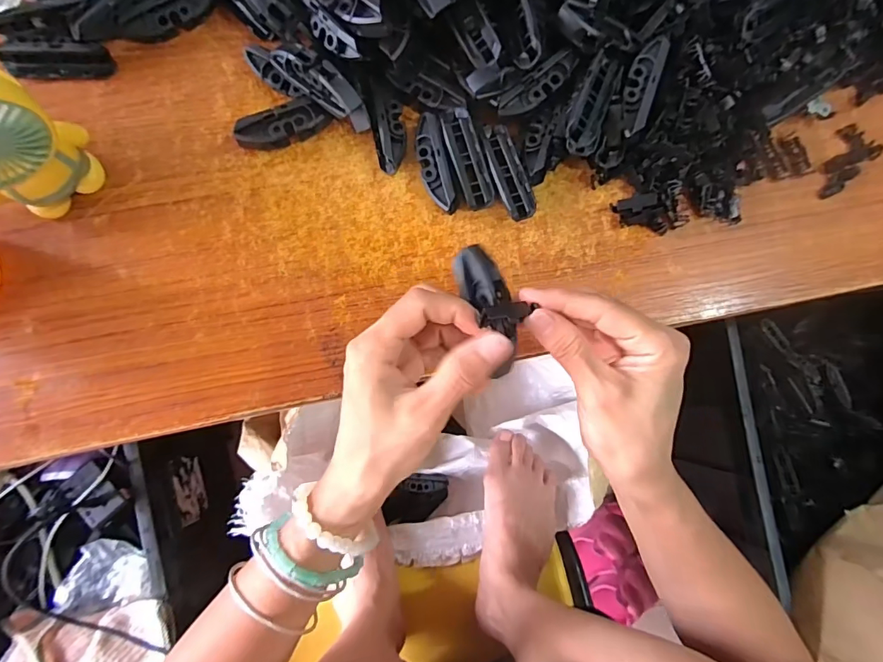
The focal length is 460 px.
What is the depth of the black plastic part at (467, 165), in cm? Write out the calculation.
Opposite edges: (451, 110), (484, 208)
True size ≈ 7.4 cm
Size in the image = sqrt((484 - 451)^2 + (208 - 110)^2) = 103 px
Depth = focal length * true size / size in the image = 460 * 7.4 / 103 = 33.0 cm
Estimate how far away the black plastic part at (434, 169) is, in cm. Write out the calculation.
Opposite edges: (425, 112), (448, 214)
True size ≈ 7.5 cm
Size in the image = sqrt((448 - 425)^2 + (214 - 112)^2) = 105 px
Depth = focal length * true size / size in the image = 460 * 7.5 / 105 = 32.9 cm
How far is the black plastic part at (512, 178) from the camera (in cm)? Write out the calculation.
Opposite edges: (489, 125), (527, 219)
True size ≈ 7.4 cm
Size in the image = sqrt((527 - 489)^2 + (219 - 125)^2) = 101 px
Depth = focal length * true size / size in the image = 460 * 7.4 / 101 = 33.7 cm
